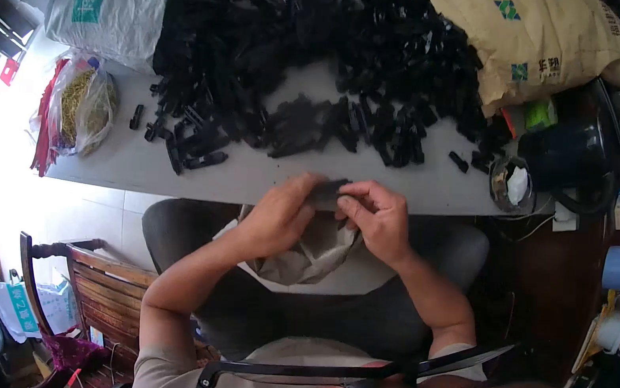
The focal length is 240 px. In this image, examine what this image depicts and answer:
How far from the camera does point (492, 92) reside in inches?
13.68

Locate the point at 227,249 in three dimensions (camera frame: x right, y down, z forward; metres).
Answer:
(-0.107, 0.073, 0.297)

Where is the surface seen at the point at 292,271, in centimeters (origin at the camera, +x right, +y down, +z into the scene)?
(-3.8, 17.1, 52.0)

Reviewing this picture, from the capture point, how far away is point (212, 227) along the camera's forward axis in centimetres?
46.9

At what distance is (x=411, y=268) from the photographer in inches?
13.10

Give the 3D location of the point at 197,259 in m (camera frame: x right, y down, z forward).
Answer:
(-0.156, 0.092, 0.305)

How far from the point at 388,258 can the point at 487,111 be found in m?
0.359

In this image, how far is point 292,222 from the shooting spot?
0.976ft

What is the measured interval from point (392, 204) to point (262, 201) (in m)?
0.168

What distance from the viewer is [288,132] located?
37.7 cm

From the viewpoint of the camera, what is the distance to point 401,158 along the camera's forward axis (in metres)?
0.380

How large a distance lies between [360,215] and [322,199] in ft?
0.200

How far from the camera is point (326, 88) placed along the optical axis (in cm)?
37.8

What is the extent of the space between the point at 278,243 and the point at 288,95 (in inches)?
9.39

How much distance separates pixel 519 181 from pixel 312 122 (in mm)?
428

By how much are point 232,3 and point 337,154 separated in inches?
12.80

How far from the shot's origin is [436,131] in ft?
1.312

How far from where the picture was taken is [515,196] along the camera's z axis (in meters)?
0.354
